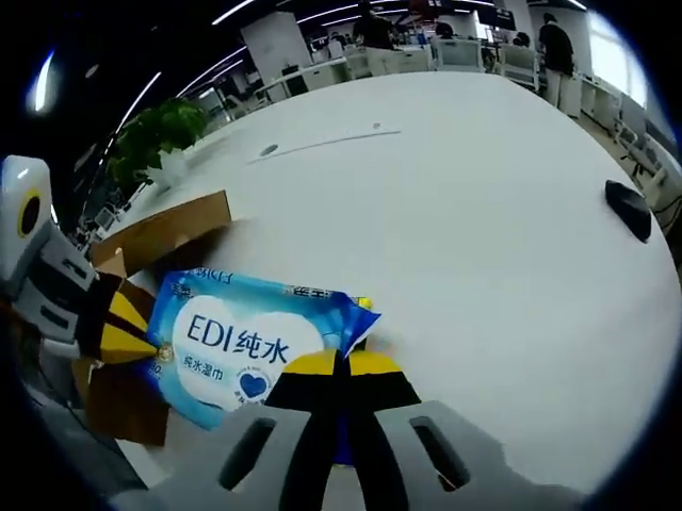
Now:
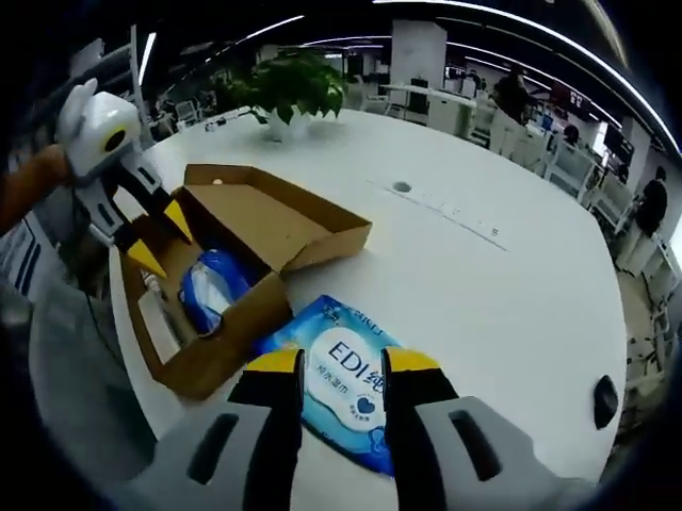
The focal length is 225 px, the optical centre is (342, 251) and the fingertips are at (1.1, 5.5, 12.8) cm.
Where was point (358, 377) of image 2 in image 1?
[227, 349]
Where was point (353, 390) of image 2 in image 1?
[229, 370]
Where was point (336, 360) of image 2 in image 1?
[197, 341]
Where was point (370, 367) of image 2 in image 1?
[235, 330]
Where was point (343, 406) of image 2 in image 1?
[227, 396]
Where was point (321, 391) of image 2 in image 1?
[198, 388]
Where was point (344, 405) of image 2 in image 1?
[228, 394]
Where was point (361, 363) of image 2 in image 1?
[223, 329]
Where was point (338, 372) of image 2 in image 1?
[204, 354]
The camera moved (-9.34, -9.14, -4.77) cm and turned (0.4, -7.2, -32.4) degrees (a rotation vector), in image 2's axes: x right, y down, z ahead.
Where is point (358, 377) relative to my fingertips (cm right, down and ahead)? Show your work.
Same point in image 1: (227, 349)
Lens distortion: too large to triangulate
Depth ≈ 17.4 cm
Right of the camera ≈ 1.4 cm
Down from the camera ≈ 11.0 cm
From the fingertips = (right, down, depth) - fingertips = (1.4, 11.0, 17.4) - (1.1, 5.5, 12.8) = (0.3, 5.5, 4.6) cm
Would closing now pinch that exact spot? no
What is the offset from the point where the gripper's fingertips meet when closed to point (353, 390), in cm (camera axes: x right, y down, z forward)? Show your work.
Same point in image 1: (229, 370)
Lens distortion: too large to triangulate
Depth ≈ 16.6 cm
Right of the camera ≈ 0.9 cm
Down from the camera ≈ 11.9 cm
From the fingertips = (right, down, depth) - fingertips = (0.9, 11.9, 16.6) - (1.1, 5.5, 12.8) = (-0.2, 6.4, 3.8) cm
Would closing now pinch that exact spot? no
